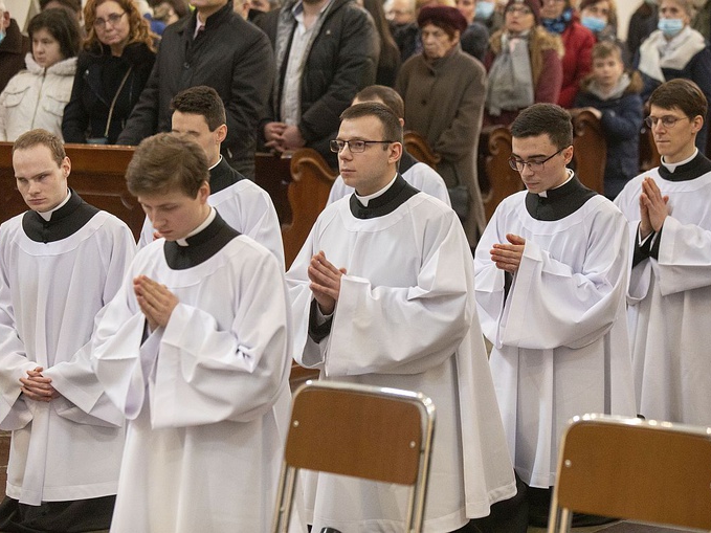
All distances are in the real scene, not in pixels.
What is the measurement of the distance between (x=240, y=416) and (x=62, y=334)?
2348 millimetres

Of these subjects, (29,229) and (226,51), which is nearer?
(29,229)

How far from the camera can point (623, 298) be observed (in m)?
9.34

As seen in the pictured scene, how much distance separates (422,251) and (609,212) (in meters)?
1.34

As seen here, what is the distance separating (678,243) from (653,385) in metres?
0.86

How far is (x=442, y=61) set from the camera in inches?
603

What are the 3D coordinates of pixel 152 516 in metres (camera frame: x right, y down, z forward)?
(-0.66, 0.82, 7.03)

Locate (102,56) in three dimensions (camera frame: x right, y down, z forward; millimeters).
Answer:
(-1604, -1332, 13637)

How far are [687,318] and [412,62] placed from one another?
5324 mm

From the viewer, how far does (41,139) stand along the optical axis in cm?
873

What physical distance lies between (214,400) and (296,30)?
25.9 ft

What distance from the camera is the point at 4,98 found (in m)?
14.3

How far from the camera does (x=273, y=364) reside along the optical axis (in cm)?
678

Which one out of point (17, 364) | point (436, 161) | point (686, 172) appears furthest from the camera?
point (436, 161)

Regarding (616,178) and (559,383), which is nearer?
(559,383)

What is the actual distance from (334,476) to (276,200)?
6397 mm

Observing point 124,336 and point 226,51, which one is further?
point 226,51

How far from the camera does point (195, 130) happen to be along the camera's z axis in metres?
9.37

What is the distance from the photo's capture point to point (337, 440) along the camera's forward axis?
20.3 feet

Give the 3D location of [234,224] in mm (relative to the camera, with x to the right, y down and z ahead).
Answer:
(-541, -186, 9594)

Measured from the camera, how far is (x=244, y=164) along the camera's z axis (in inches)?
497

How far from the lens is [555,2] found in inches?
695

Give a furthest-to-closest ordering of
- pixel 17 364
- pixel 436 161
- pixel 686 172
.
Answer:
pixel 436 161
pixel 686 172
pixel 17 364
